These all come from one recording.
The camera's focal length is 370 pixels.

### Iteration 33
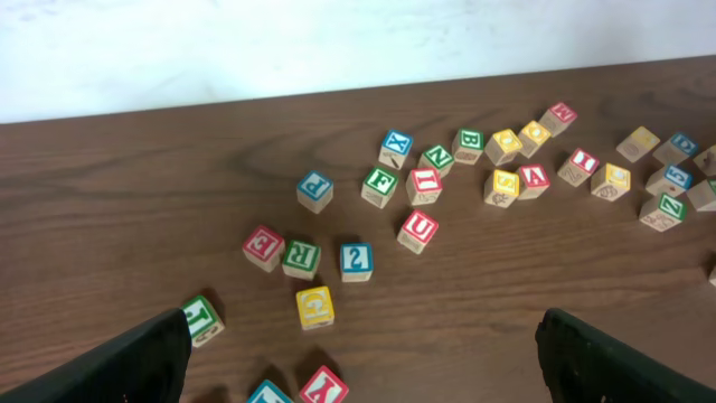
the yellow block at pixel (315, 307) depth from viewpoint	13.0 in

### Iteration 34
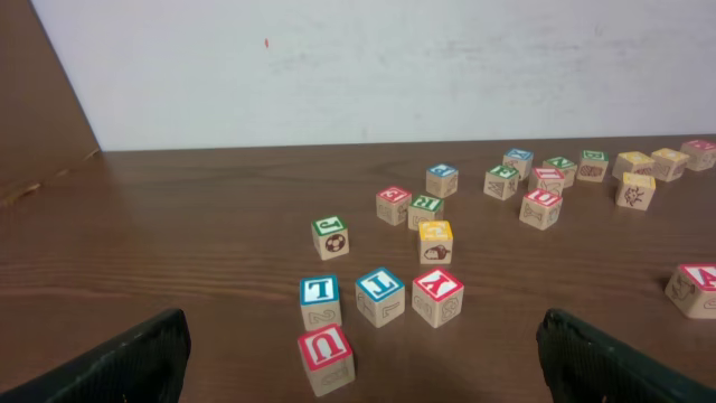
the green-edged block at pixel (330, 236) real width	1.3 in
